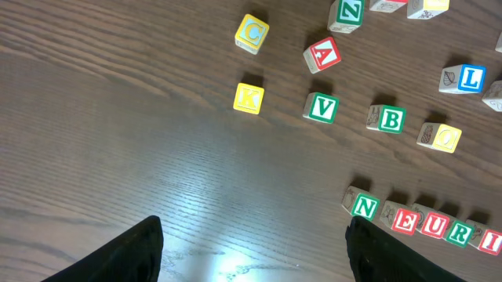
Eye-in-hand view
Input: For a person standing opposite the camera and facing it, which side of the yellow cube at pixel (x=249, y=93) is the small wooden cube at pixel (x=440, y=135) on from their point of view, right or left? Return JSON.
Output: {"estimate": "left"}
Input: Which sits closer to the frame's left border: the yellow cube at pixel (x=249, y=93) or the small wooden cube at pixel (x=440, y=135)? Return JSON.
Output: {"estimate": "the yellow cube"}
